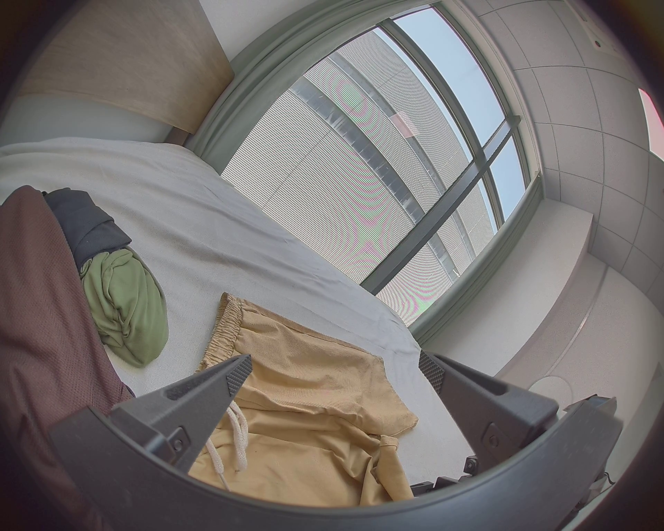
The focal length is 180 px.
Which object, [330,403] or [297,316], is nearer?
[330,403]

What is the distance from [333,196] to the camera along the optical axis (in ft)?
3.784

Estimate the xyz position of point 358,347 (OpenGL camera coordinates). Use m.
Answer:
(0.075, -0.231, -0.477)

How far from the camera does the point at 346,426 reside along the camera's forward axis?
0.207 metres

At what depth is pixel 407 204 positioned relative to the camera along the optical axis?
1324mm

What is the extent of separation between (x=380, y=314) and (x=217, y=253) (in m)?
0.944

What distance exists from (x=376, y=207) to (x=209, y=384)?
136.0cm

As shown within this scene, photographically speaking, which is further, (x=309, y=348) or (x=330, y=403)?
(x=309, y=348)

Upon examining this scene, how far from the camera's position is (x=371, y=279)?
149.6 centimetres

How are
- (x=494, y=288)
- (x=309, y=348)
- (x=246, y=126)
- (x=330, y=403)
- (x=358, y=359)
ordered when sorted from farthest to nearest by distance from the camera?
(x=494, y=288) → (x=246, y=126) → (x=358, y=359) → (x=309, y=348) → (x=330, y=403)

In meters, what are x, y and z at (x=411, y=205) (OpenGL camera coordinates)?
(0.648, 0.488, -1.337)

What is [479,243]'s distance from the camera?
1.604 meters

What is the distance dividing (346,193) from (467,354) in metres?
1.948

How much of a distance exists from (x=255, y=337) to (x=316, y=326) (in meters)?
0.221

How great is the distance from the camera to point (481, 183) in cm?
135.0

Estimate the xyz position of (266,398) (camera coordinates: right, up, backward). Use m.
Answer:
(-0.071, -0.145, -0.161)

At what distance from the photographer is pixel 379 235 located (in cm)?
138.1

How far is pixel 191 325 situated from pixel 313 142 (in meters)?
1.144

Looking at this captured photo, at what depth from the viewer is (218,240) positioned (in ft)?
1.259

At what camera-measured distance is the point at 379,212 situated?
4.246 feet

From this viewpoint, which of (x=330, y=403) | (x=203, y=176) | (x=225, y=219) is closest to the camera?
(x=330, y=403)

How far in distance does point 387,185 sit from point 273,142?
828 mm

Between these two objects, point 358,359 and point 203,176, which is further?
point 203,176
